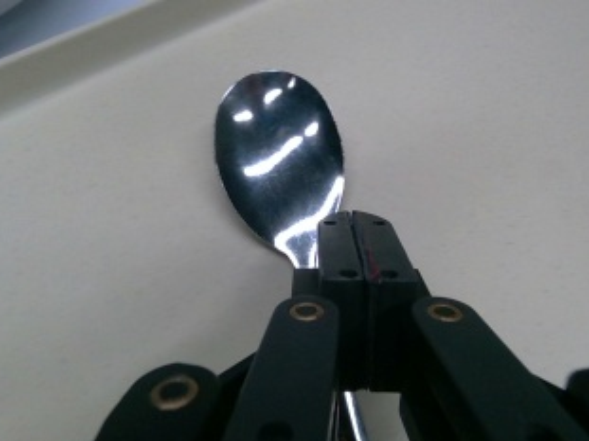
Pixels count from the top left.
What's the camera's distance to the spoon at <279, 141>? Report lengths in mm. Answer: 98 mm.
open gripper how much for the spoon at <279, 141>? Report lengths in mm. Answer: 30 mm.
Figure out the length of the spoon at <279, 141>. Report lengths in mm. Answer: 44 mm.
